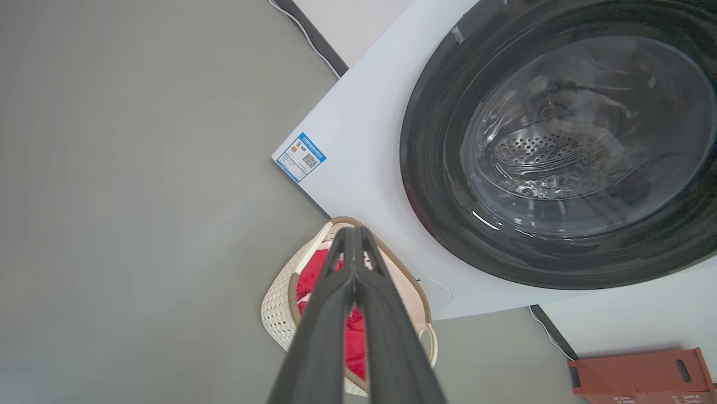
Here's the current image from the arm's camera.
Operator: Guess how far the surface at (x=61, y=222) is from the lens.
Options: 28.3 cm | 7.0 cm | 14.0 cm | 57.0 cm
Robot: 28.3 cm
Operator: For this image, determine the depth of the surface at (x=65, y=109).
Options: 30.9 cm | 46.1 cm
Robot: 30.9 cm
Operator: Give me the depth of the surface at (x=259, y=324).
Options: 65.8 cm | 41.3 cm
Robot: 41.3 cm
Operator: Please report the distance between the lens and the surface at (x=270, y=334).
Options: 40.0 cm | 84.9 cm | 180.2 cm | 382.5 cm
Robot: 40.0 cm
